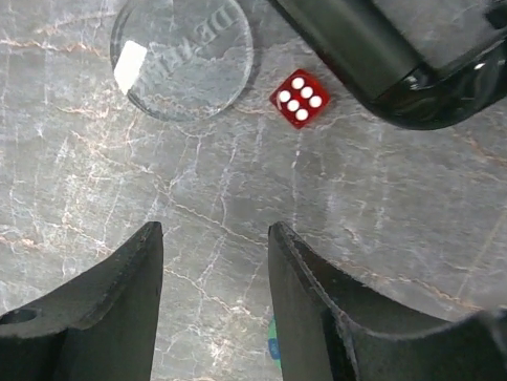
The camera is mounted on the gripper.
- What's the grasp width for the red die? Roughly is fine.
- 18 mm
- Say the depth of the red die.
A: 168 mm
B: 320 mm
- A
